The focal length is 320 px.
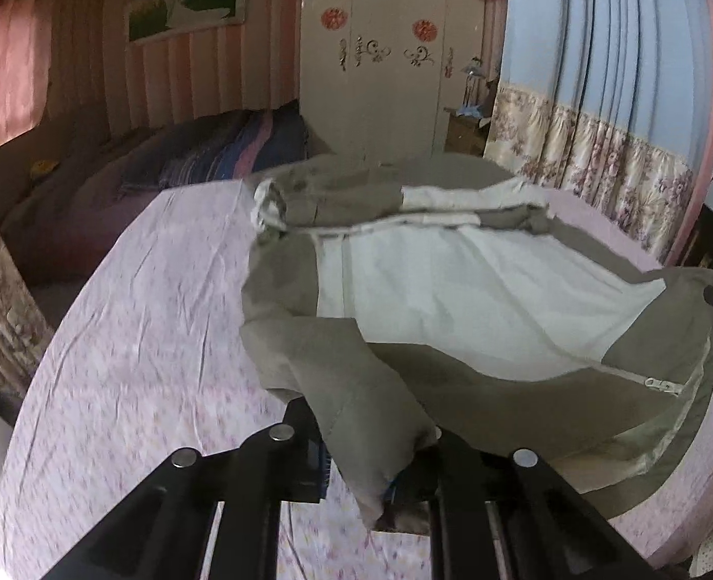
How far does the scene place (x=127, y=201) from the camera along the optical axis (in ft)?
3.82

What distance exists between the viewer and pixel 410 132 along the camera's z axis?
254.6 centimetres

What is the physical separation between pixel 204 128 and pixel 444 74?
205.3 cm

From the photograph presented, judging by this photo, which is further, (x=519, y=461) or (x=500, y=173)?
(x=500, y=173)

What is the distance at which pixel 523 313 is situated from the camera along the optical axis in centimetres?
28.8

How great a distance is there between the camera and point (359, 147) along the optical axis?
8.500 ft

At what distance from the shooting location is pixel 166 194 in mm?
532

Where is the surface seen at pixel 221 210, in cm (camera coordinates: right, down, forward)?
(-21.6, -12.9, 46.5)

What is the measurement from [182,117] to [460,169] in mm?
3252

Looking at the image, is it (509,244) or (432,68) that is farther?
(432,68)

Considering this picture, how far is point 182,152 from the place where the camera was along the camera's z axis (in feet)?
4.72

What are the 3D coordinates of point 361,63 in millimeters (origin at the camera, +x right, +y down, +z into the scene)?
(49, -1848, 2109)

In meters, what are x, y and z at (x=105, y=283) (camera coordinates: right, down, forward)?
(-0.325, -0.010, 0.315)

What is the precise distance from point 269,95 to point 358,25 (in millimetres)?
1179

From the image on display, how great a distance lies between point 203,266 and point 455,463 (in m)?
0.36

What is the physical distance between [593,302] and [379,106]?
8.525 feet

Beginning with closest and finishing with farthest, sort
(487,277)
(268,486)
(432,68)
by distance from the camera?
(268,486), (487,277), (432,68)

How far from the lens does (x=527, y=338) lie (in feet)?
0.87

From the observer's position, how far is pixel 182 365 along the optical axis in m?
0.24

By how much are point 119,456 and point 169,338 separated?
125 millimetres

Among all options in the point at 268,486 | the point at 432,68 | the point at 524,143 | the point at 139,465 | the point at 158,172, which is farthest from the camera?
the point at 432,68

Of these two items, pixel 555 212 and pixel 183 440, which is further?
pixel 555 212

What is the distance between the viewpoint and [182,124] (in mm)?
2302
